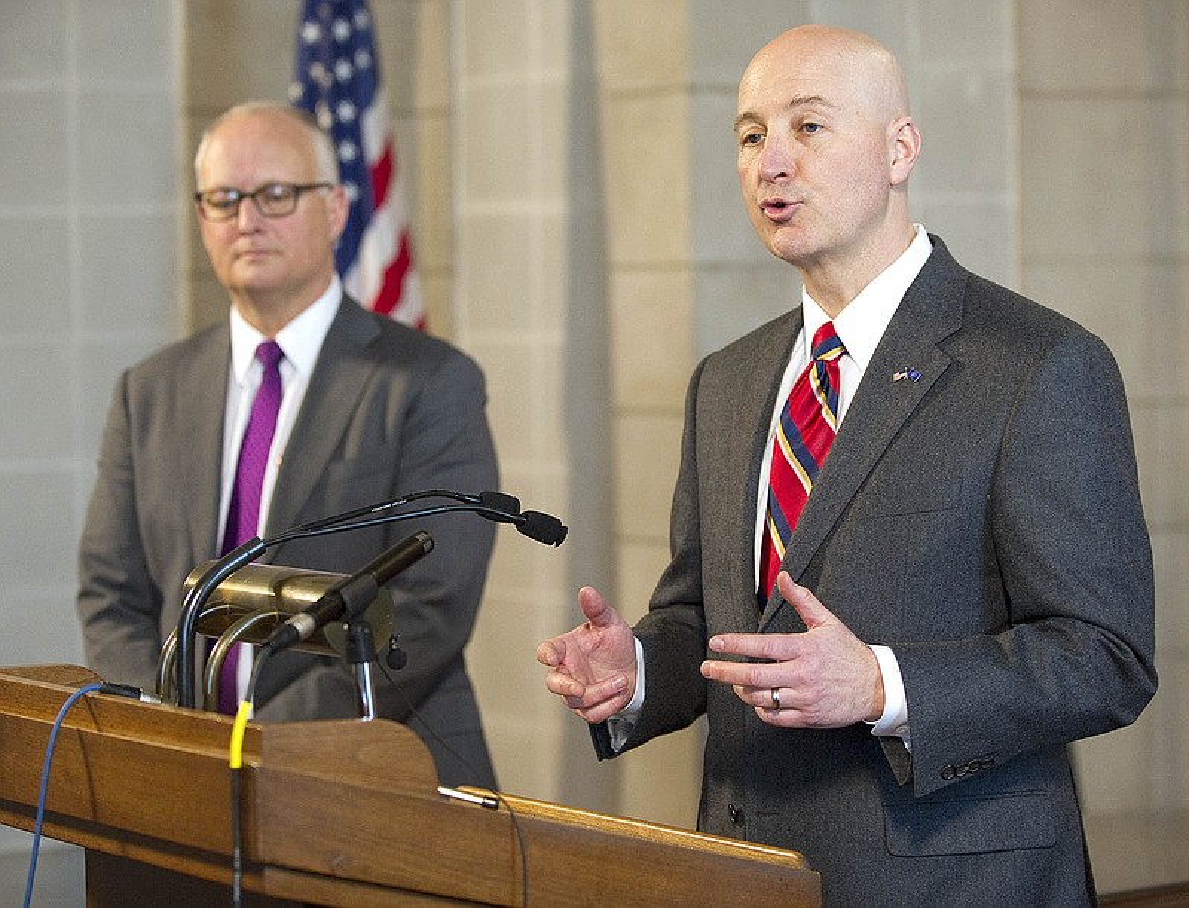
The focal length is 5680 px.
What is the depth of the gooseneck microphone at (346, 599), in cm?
515.3
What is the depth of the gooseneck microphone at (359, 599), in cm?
506.1
